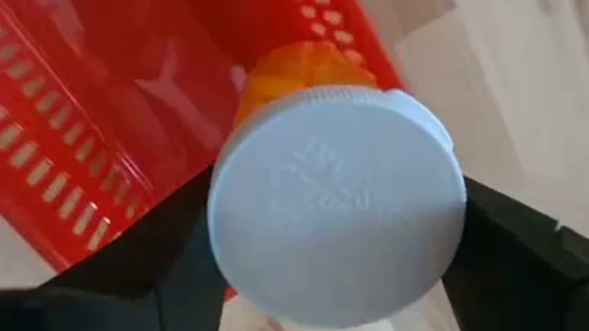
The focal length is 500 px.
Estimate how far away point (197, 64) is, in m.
0.18
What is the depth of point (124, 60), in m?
0.18
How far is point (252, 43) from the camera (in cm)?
18.5
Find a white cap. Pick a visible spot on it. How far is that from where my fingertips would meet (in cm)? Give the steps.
Where the fingertips would meet: pixel (336, 183), depth ≈ 10.9 cm
White cap: pixel (339, 196), depth ≈ 8.2 cm
Ahead = object depth - fingertip depth = 8.2 - 10.9 = -2.7 cm
Right of the fingertips ≈ -0.2 cm
Down from the fingertips ≈ -0.3 cm
Distance = √(ahead² + right² + down²) = √((-2.7)² + (-0.2)² + (-0.3)²) = 2.7 cm
